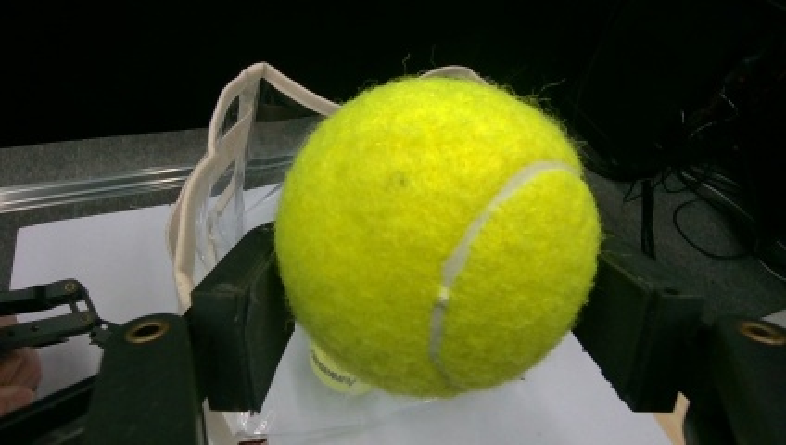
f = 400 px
the yellow tennis ball span across: 4.8 centimetres
camera-to-yellow tennis ball distance: 4.9 centimetres
